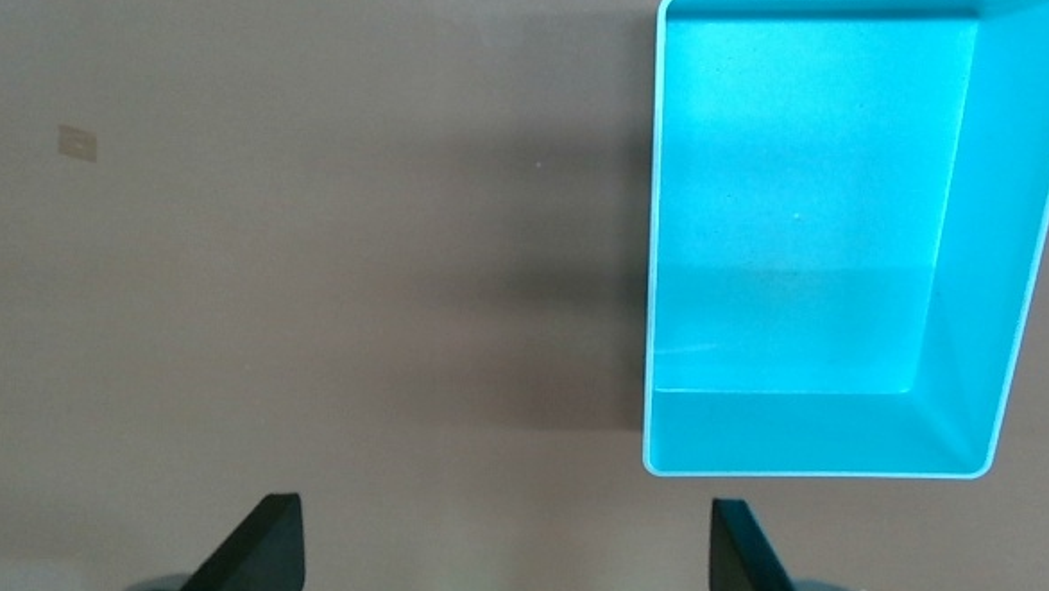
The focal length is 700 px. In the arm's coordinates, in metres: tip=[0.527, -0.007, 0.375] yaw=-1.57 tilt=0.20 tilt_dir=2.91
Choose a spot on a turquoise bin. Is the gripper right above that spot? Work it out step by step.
Turquoise bin: pixel (1026, 226)
Where the gripper would land: (561, 192)
Error right in the image ≈ 0.292 m
Error up in the image ≈ -0.003 m
Image right, in the arm's axes = (cos(yaw), sin(yaw)) = (cos(-1.57), sin(-1.57)) = (0.001, -1.000)
Image up, in the arm's axes = (-sin(yaw), cos(yaw)) = (1.000, 0.001)
Move = error right × image right + error up × image up = 0.292 × (0.001, -1.000) + (-0.003) × (1.000, 0.001) = (-0.003, -0.292) m
Goal = tip + move = (0.527, -0.007) + (-0.003, -0.292) = (0.524, -0.299) m
Distance to move = √((-0.003)² + (-0.292)²) = 0.292 m
Lined up (within 0.02 m)? 0.292 ≥ 0.02, so no
